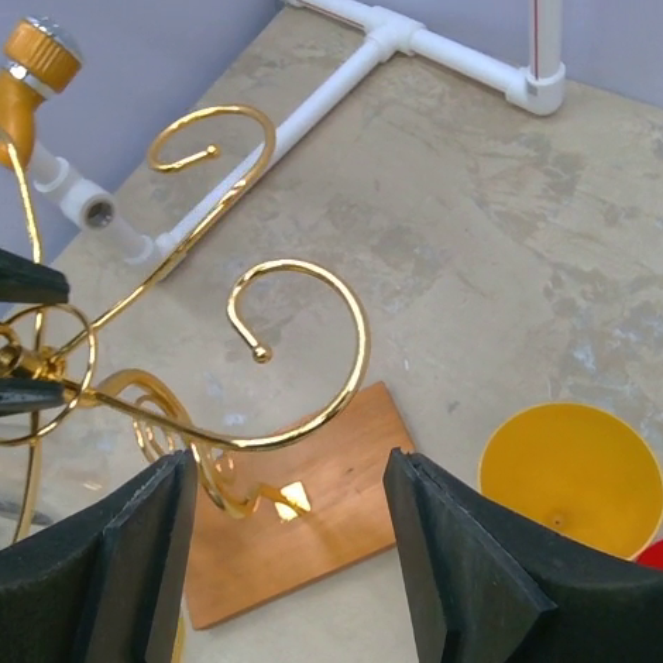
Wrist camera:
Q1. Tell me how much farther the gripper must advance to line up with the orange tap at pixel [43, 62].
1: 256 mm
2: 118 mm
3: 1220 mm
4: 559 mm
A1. 1

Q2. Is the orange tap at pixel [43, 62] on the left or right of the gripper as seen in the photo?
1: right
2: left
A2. 2

